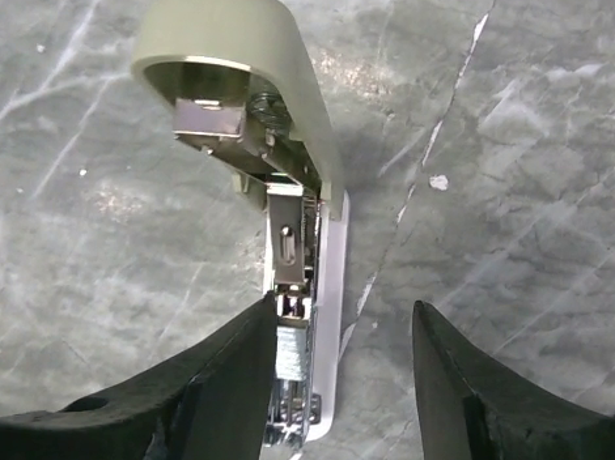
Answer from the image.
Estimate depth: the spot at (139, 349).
22.5 centimeters
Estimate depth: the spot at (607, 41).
17.3 centimeters
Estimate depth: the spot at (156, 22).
8.8 centimeters
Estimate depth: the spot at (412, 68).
18.8 centimeters
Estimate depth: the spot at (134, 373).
22.7 centimeters
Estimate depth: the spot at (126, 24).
20.7 centimeters
